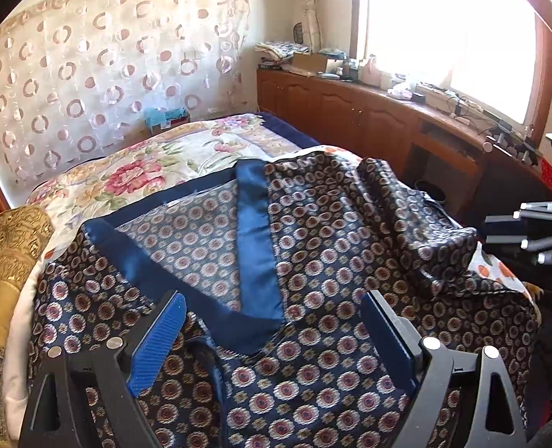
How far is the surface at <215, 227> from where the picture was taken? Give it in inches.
9.6 inches
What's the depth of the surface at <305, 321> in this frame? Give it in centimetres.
17.2 centimetres
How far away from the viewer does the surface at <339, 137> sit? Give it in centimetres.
142.3 centimetres
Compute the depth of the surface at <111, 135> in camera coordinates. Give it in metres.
1.380 metres
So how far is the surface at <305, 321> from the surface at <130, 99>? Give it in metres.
1.859 metres
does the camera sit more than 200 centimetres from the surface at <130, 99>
nope
